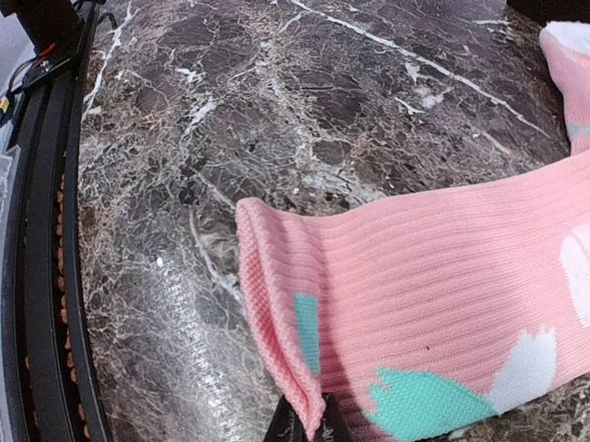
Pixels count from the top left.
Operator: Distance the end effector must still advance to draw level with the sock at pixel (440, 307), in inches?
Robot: 0.8
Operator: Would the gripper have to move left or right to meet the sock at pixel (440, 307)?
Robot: right
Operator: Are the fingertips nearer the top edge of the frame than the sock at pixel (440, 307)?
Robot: no
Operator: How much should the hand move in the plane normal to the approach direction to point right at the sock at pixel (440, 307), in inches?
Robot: 1.6 to the right and 1.0 up
